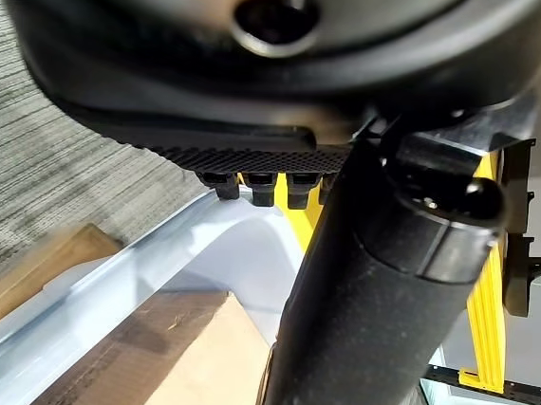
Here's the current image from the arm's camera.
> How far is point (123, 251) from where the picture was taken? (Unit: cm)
roughly 17.7 cm
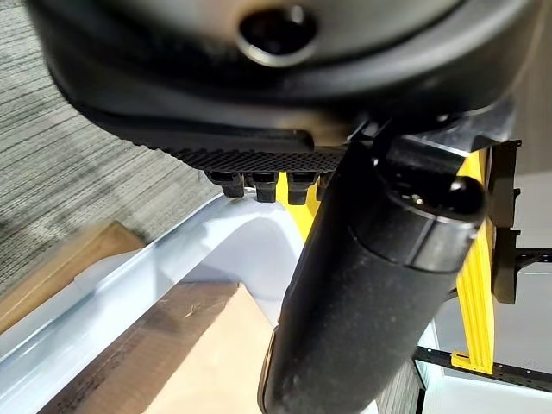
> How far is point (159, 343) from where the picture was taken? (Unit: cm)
roughly 26.6 cm
